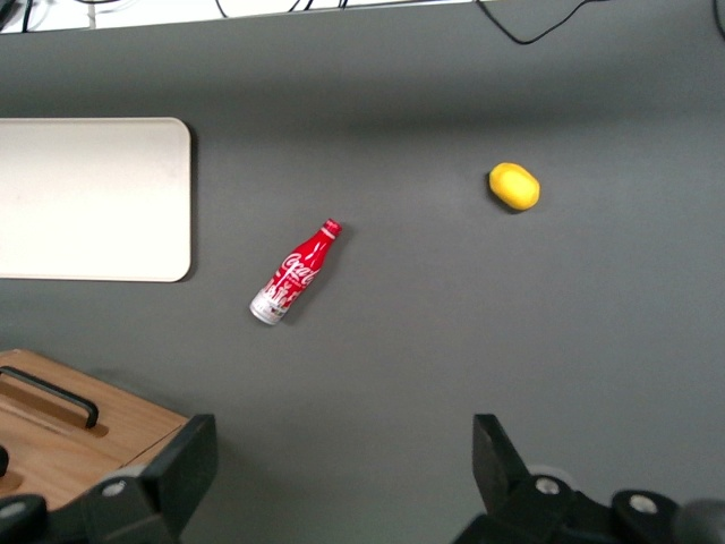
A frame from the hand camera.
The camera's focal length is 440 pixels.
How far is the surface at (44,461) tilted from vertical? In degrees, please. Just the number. 3
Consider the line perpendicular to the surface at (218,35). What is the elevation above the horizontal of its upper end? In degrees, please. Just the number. 90
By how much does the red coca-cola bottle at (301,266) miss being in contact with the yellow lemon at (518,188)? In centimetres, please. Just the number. 23.5
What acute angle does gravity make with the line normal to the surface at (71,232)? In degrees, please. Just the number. 0
